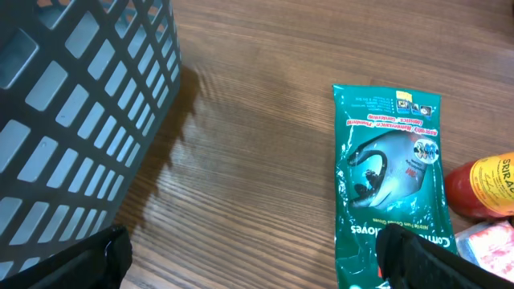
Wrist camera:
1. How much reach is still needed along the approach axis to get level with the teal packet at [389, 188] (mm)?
Roughly 175 millimetres.
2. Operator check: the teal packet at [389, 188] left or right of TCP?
Right.
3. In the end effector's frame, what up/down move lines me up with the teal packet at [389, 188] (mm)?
103 millimetres down.
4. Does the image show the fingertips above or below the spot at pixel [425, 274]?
Above.
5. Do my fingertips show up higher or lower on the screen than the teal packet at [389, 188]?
Lower.
